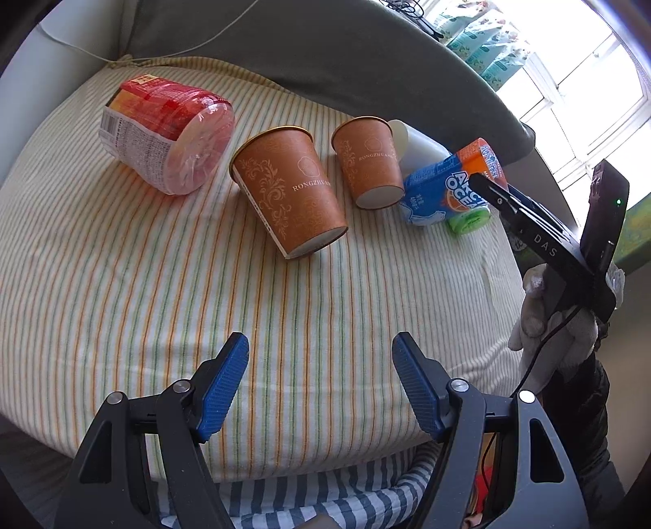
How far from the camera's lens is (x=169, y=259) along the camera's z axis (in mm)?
154

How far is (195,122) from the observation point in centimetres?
12.3

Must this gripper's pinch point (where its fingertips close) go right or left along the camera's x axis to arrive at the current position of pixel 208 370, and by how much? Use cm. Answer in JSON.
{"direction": "left", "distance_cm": 4.2}

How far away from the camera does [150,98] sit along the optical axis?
0.365 ft

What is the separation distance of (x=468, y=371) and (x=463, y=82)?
46.5 cm

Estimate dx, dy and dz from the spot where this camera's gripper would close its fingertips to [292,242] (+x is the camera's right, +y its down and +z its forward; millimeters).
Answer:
(-18, -53, 29)

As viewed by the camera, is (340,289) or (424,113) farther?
(424,113)

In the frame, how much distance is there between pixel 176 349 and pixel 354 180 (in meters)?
0.211

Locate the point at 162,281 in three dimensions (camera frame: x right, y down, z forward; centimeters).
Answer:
(-10.8, 0.8, 14.7)

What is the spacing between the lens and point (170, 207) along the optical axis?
0.552 ft

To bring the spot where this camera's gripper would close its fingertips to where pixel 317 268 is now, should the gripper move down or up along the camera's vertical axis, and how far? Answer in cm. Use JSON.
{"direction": "up", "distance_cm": 3.6}

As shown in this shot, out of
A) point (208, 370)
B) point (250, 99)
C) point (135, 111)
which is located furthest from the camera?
point (250, 99)

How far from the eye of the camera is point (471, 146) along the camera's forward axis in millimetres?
182

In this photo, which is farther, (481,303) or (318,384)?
(481,303)

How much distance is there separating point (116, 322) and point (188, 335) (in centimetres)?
5.3

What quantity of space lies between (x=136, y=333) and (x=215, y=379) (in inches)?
3.68

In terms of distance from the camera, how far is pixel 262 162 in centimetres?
15.6

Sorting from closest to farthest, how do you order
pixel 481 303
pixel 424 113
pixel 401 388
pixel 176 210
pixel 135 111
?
pixel 135 111, pixel 176 210, pixel 401 388, pixel 481 303, pixel 424 113

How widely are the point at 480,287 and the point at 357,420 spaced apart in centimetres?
25.9

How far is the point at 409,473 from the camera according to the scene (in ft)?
0.743

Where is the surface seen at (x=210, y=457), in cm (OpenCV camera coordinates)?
(-7.0, 11.9, 11.4)

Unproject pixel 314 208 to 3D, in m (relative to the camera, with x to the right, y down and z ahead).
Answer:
(-0.004, -0.039, 0.157)

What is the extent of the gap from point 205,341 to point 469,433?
0.149 meters

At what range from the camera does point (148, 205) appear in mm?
160

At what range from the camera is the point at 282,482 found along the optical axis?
0.594 feet

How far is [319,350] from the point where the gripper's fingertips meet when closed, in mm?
52

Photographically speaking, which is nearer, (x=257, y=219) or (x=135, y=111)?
(x=135, y=111)
